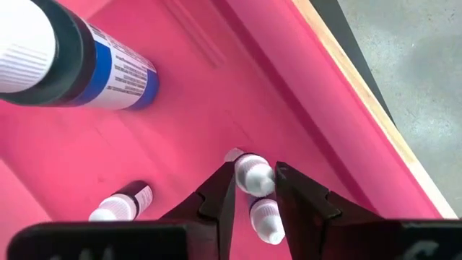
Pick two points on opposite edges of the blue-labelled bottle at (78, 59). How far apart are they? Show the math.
Real size ~ 3.0 cm
Endpoints: (76, 105), (80, 18)
Size in pixels = sqrt((80 - 76)**2 + (105 - 18)**2) = 87 px
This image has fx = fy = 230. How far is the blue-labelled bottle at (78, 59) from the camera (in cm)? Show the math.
Distance = focal length * real size / size in pixels = 230 * 3.0 / 87 = 7.9 cm
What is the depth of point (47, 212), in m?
0.152
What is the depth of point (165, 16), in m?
0.143
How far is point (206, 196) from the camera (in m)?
0.071
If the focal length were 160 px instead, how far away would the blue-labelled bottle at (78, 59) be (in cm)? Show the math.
Distance = focal length * real size / size in pixels = 160 * 3.0 / 87 = 5.5 cm
